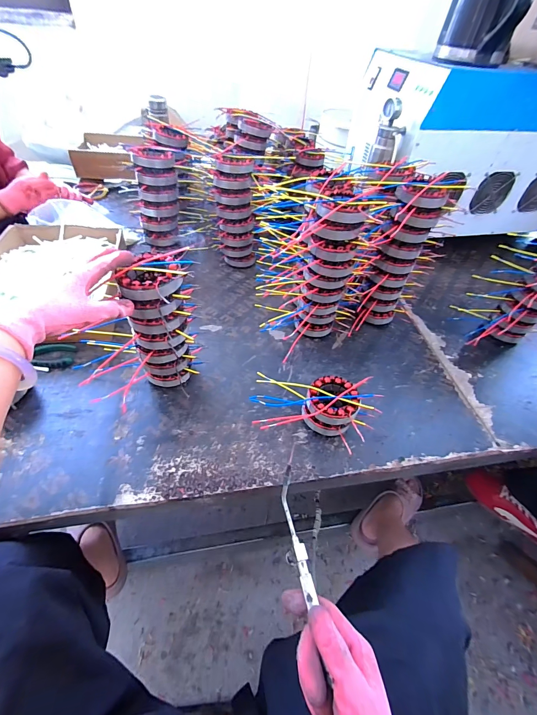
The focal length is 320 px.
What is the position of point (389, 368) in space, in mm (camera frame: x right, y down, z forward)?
(249, 22, 655)

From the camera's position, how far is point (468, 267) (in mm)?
969

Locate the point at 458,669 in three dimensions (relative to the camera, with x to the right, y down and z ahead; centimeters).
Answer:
(22.4, 36.7, 37.4)

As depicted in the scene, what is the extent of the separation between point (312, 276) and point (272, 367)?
0.630ft

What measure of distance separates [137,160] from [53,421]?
54.1cm

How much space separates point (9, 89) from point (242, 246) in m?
1.366

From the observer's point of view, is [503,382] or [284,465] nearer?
[284,465]

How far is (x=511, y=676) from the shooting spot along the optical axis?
2.479ft

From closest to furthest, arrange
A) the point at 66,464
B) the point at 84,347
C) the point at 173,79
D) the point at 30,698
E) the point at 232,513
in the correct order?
the point at 30,698 → the point at 66,464 → the point at 84,347 → the point at 232,513 → the point at 173,79

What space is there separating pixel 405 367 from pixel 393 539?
37.1 cm

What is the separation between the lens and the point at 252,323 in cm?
72.1

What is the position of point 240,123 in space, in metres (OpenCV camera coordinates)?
(-0.071, -0.584, 0.794)

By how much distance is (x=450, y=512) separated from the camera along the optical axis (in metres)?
0.962

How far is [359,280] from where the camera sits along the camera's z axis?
2.347 feet

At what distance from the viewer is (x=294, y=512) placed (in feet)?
3.208

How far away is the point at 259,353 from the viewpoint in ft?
2.162

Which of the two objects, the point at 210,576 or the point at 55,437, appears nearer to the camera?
the point at 55,437

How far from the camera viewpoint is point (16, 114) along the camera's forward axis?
4.362ft

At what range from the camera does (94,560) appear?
2.167 feet

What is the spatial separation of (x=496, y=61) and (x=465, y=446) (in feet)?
2.735

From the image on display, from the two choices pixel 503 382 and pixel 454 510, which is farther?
pixel 454 510

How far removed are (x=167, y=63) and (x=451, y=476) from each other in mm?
2164

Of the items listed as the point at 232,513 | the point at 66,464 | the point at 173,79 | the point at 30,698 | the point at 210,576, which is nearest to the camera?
the point at 30,698
